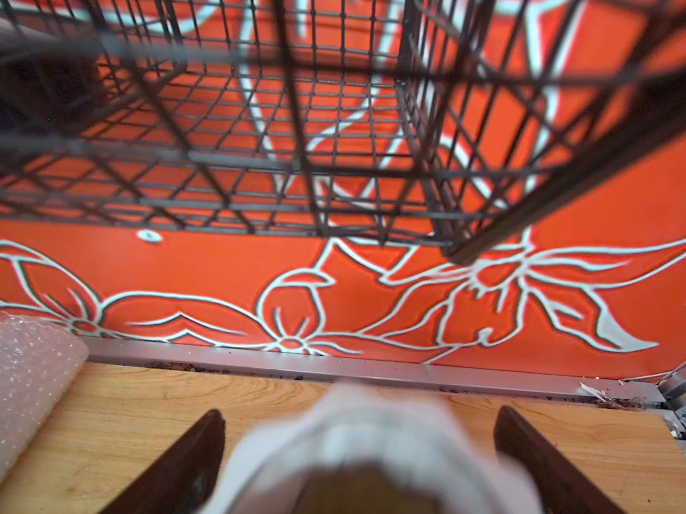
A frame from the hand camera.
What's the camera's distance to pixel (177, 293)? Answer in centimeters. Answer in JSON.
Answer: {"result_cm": 31.9}
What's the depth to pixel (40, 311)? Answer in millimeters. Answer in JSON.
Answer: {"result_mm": 355}
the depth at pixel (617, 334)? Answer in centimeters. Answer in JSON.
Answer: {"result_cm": 30.5}
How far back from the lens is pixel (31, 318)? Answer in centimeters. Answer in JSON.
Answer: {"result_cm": 29.1}
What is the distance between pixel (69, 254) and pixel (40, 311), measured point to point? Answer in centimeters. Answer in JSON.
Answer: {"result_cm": 11.2}
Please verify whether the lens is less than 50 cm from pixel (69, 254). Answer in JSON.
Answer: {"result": true}
